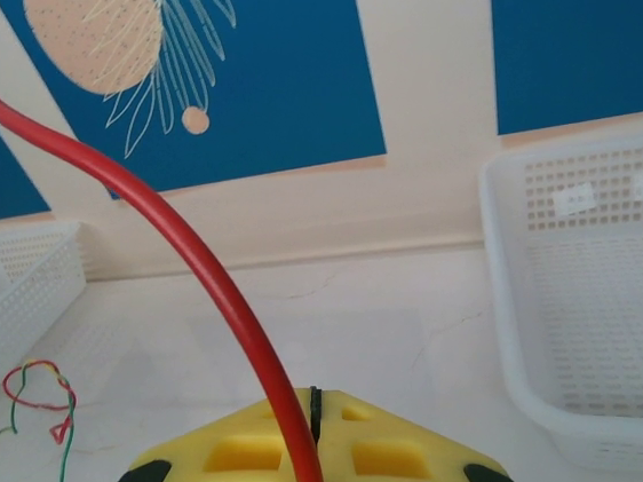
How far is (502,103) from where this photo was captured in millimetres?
483

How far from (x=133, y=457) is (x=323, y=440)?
43.3cm

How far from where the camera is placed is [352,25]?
1.532 feet

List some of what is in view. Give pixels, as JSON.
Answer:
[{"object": "red wire", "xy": [212, 277]}]

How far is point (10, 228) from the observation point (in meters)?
0.745

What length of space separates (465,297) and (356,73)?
270 millimetres

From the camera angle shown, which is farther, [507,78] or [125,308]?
[125,308]

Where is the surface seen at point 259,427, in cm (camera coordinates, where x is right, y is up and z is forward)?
(-1.0, -3.1, 7.3)

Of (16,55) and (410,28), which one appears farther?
(16,55)

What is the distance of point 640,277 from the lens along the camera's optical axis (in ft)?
1.442

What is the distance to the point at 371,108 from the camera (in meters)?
0.513

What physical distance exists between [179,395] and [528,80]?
494 millimetres

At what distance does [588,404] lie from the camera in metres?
0.350

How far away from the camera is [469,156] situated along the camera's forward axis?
1.718 ft

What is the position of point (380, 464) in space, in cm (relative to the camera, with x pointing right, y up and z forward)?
(1.0, -3.7, 7.3)

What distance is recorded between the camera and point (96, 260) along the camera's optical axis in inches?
29.59

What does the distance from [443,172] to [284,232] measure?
23.2cm

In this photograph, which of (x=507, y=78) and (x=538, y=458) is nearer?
(x=538, y=458)
